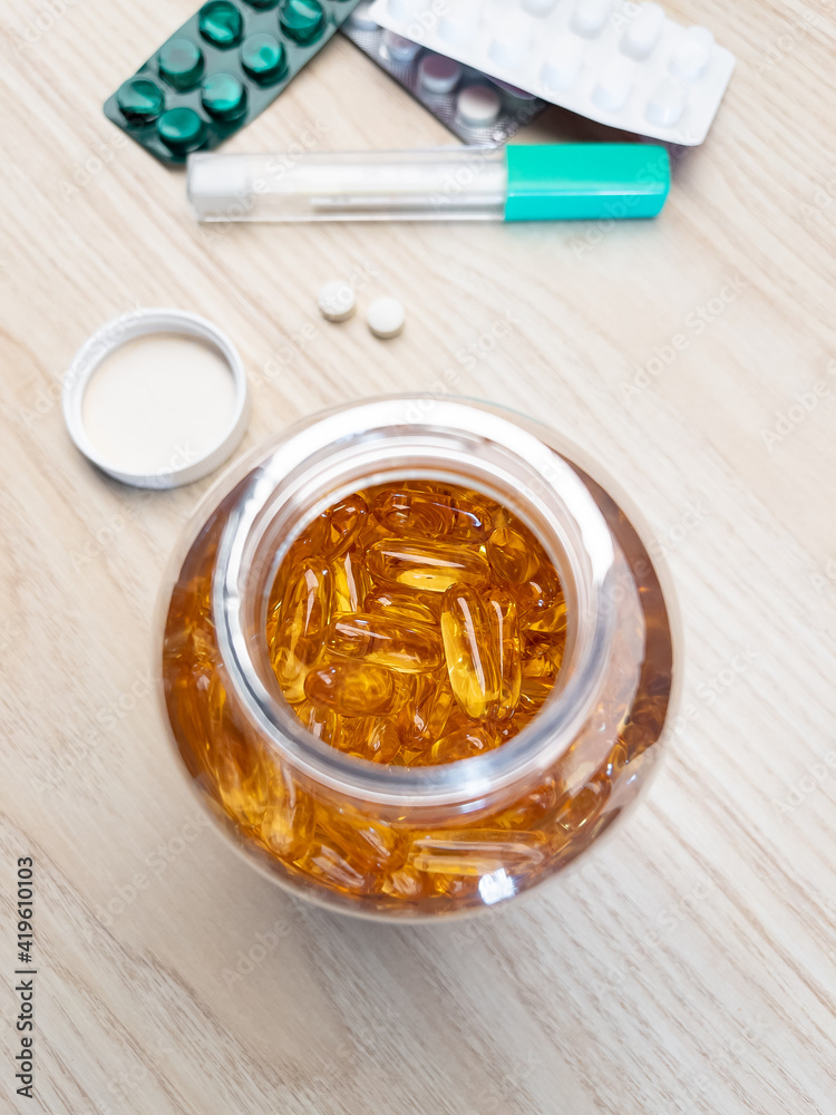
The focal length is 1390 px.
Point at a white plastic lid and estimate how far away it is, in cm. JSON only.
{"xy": [183, 454], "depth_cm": 39.2}
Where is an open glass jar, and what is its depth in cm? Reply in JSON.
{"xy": [394, 803], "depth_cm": 28.9}
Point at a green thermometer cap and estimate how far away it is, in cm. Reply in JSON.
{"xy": [586, 181], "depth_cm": 39.7}
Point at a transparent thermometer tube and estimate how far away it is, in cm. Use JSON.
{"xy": [435, 184], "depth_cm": 39.8}
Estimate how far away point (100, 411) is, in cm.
39.7
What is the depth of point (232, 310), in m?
0.400
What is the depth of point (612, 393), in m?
0.396
